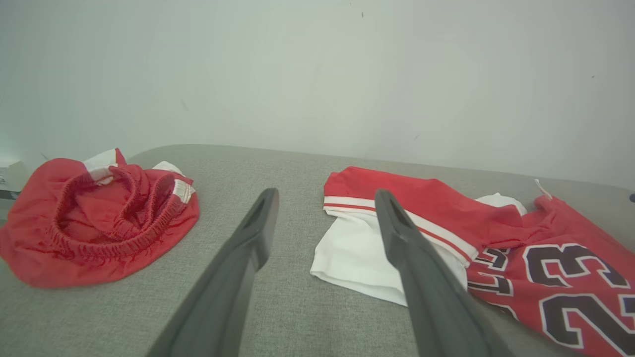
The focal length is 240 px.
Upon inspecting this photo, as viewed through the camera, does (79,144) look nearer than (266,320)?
No

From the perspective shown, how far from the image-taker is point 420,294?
0.227 feet

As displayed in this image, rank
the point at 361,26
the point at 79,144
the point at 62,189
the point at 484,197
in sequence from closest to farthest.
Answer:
1. the point at 62,189
2. the point at 484,197
3. the point at 361,26
4. the point at 79,144

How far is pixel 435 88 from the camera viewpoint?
1.830 ft

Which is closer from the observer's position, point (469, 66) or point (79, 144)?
point (469, 66)

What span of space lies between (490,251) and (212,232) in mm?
272

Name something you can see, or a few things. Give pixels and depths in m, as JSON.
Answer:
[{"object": "white sleeve", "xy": [356, 253], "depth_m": 0.234}]

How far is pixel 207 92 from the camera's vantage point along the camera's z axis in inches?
22.89

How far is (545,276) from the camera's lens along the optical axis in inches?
7.55

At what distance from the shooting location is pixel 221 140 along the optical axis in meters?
0.640

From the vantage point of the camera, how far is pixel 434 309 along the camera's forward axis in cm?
6.3

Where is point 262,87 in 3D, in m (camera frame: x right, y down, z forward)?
(-0.131, -0.241, 0.571)

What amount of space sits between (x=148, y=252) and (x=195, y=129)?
0.490 metres

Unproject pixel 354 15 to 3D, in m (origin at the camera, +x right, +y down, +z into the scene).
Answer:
(0.076, -0.361, 0.494)

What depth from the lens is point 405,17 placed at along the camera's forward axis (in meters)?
0.491

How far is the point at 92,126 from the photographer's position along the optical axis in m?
0.630

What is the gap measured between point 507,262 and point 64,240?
37.7 cm

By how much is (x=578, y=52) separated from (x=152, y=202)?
0.858 meters
